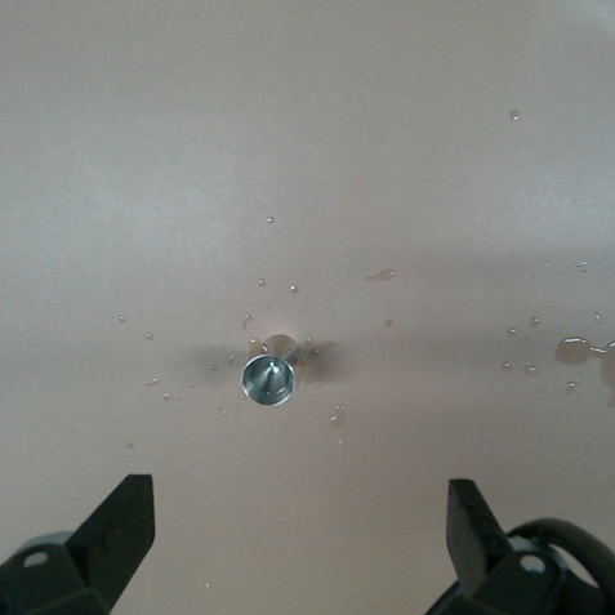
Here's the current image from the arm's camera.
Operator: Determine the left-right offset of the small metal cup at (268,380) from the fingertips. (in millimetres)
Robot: 49 mm left
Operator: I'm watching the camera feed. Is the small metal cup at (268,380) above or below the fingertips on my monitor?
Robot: above
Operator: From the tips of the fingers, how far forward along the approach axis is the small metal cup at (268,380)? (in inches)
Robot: 12 in
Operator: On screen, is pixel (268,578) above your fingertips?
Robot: no
